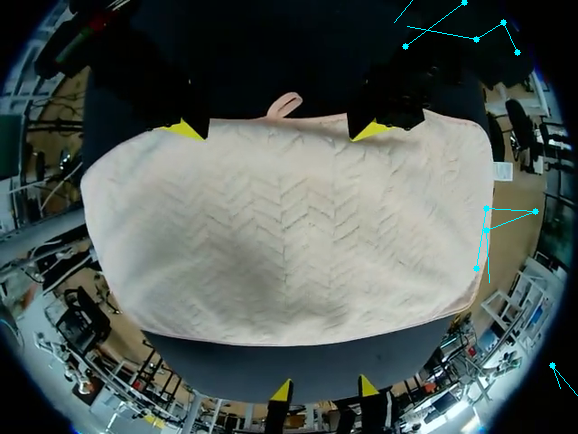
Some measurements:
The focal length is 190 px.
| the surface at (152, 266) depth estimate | 0.212 m. |
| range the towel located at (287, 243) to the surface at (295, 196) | 0.048 m. |
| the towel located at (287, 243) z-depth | 0.189 m. |
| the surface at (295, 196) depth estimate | 0.177 m. |
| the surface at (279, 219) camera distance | 0.184 m. |
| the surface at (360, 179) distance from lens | 0.166 m. |
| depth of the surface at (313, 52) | 0.141 m. |
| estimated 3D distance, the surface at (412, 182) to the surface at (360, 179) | 0.062 m. |
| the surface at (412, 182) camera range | 0.164 m. |
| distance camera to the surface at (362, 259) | 0.189 m. |
